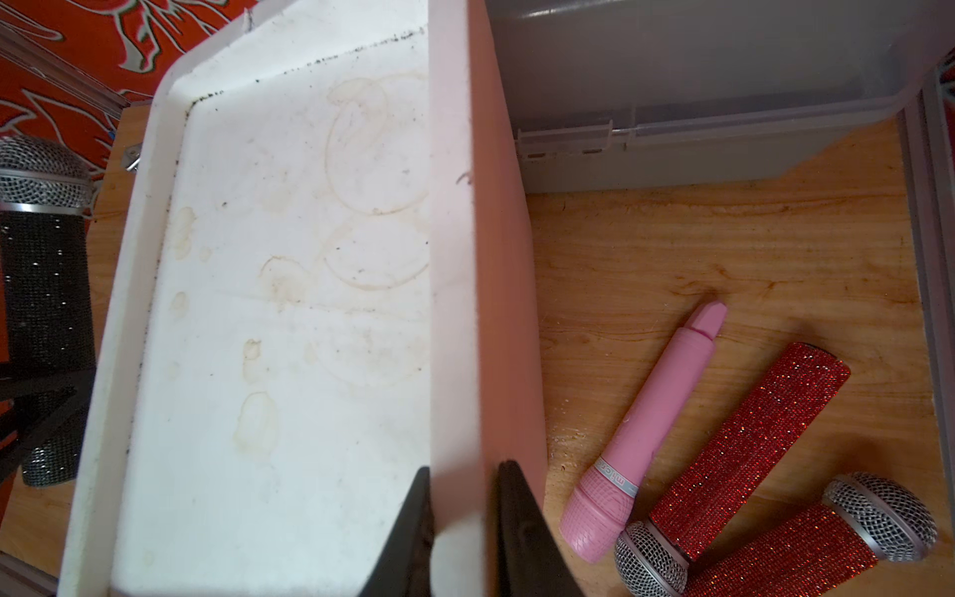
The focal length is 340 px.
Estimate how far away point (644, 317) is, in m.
0.328
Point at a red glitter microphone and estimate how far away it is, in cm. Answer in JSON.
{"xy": [791, 558], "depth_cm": 24.8}
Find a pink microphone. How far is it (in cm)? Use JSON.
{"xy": [605, 492], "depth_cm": 27.9}
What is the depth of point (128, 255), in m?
0.164
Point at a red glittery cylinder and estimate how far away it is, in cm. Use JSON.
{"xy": [807, 374], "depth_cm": 26.1}
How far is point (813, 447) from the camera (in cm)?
27.9
